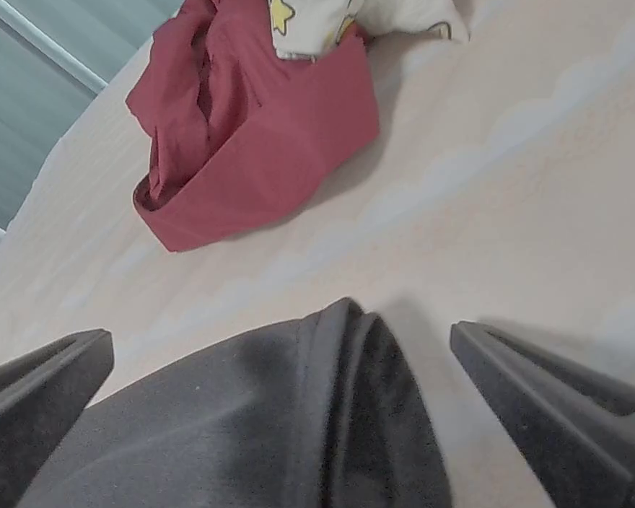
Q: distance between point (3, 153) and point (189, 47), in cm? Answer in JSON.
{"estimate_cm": 218}
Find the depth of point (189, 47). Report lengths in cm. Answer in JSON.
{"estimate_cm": 22}
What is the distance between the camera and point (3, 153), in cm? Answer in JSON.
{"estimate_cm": 160}
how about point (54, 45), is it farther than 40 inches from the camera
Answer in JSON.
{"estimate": true}
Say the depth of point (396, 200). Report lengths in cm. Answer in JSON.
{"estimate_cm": 14}
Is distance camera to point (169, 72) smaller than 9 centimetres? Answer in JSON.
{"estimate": false}
